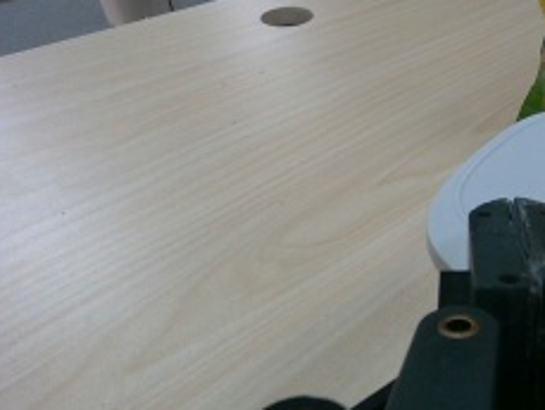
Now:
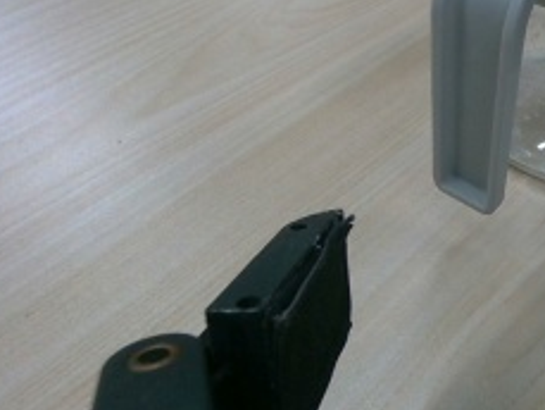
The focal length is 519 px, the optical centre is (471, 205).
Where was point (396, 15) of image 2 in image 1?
[383, 255]
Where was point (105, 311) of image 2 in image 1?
out of view
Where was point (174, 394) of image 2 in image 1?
on the gripper
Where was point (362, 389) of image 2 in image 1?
out of view
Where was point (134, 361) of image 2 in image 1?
on the gripper
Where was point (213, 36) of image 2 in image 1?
[208, 273]
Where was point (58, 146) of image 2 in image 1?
[39, 409]
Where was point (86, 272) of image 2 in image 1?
out of view
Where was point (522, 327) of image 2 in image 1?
out of view
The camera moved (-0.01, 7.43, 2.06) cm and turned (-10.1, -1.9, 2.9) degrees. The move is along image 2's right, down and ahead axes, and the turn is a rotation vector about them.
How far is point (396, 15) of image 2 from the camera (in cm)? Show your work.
In image 1: (383, 255)
Lens distortion: small
Corrected for the turn = (383, 255) rotated by (10.1, 1.9, -2.9) degrees = (401, 167)
Shift in y = 167 - 15 = 152 px
Pixels from centre = 167 - 205 = -38 px
Depth = (focal length * move down - pixels from centre * move ahead) / shift = (519 * 7.43 - (-38) * 2.06) / 152 = (3856.17 - (-78.28)) / 152 = 3934.45 / 152 = 25.9 cm
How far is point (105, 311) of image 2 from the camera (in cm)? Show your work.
In image 1: out of view, so can't triangulate
Depth ~ 15.6 cm
